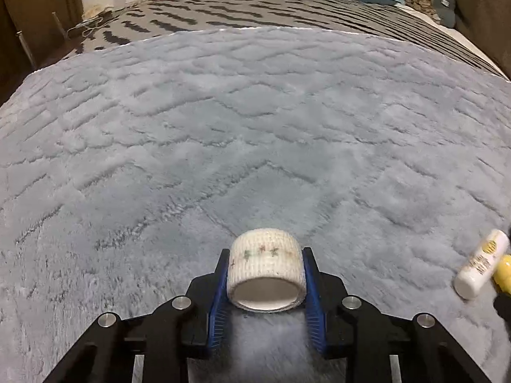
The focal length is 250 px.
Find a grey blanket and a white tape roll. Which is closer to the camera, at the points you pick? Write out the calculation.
Grey blanket: pixel (226, 126), depth ≈ 19.4 cm
White tape roll: pixel (265, 269), depth ≈ 9.0 cm
Compare the depths: 9.0 < 19.4
Answer: white tape roll
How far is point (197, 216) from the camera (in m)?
0.14
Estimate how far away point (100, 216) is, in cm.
13.3
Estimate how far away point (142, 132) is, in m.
0.18
